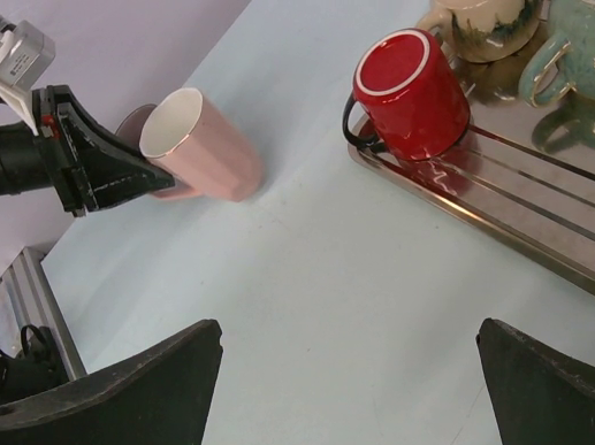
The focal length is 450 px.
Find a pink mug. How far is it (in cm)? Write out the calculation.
Location: (188, 138)
Edge pixels: (150, 116), (234, 200)
Span in the image = √((234 - 150)² + (200 - 116)²) = 119 px
True span ≈ 12.1 cm
Depth = focal length × true span / span in the image = 450 × 12.1 / 119 = 45.8 cm
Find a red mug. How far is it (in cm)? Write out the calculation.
Location: (407, 89)
Edge pixels: (396, 156), (427, 32)
Span in the image = √((427 - 396)² + (156 - 32)²) = 128 px
True span ≈ 11.2 cm
Depth = focal length × true span / span in the image = 450 × 11.2 / 128 = 39.4 cm
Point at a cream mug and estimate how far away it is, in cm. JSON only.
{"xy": [483, 31], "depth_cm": 40.1}
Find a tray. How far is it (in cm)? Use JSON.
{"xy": [594, 189], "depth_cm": 35.3}
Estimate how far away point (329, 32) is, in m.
0.590
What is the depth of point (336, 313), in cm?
42.5
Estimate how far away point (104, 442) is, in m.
0.081
